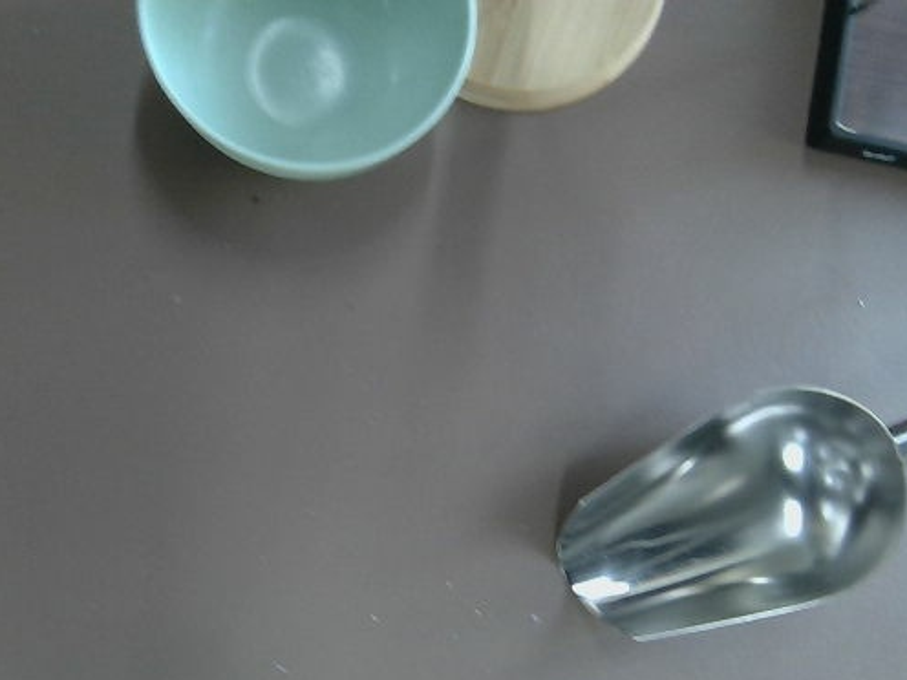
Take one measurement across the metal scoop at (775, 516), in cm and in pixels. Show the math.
Actual size ≈ 9.3 cm
Edges: (724, 413), (817, 600)
Apparent size = √((817 - 724)² + (600 - 413)²) = 209 px
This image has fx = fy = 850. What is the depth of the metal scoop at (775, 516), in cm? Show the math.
Distance from the camera = focal length · actual size / apparent size = 850 · 9.3 / 209 = 37.8 cm
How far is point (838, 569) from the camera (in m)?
0.37
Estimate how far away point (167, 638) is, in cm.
37.5
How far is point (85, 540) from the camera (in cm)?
37.2
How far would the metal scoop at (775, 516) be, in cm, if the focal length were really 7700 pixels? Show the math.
Distance from the camera = focal length · actual size / apparent size = 7700 · 9.3 / 209 = 342.6 cm
